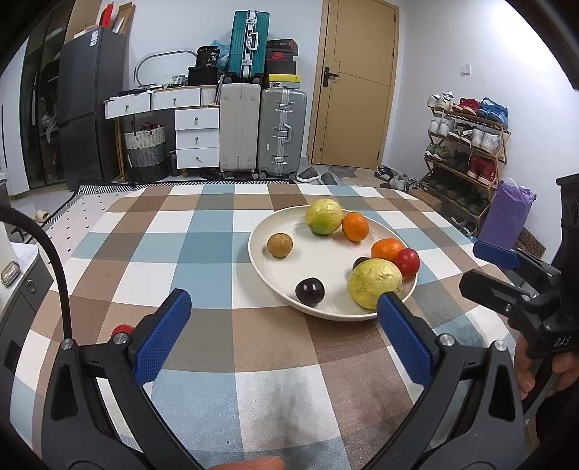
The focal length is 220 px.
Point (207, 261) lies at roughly 27 centimeters from the camera.
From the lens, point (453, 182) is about 148 centimeters away.
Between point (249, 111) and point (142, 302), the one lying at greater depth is point (249, 111).
